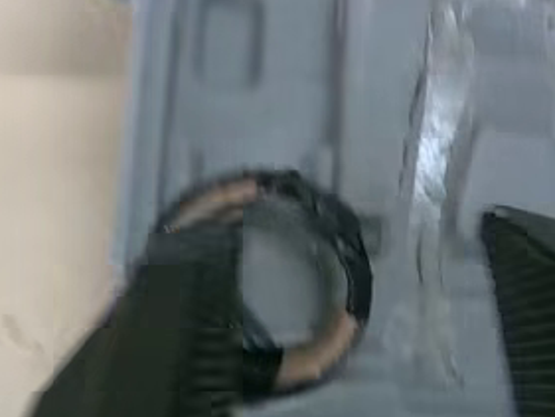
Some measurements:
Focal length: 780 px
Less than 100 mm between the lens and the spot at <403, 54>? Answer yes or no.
No.
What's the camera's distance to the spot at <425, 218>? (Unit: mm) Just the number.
173
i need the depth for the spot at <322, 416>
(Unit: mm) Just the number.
157
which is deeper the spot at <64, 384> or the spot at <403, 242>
spot at <403, 242>
